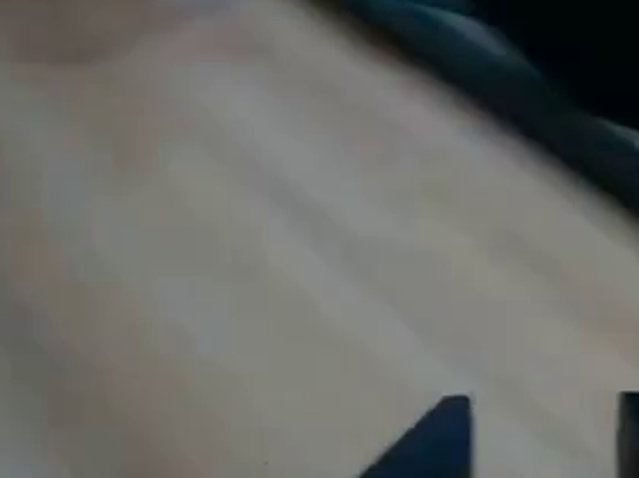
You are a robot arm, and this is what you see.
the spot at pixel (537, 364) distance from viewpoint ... 12.3 inches
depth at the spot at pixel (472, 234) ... 14.3 inches
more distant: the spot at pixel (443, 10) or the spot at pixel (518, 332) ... The spot at pixel (443, 10)
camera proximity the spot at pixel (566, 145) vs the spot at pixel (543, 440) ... The spot at pixel (543, 440)
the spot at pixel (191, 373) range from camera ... 12.3 inches
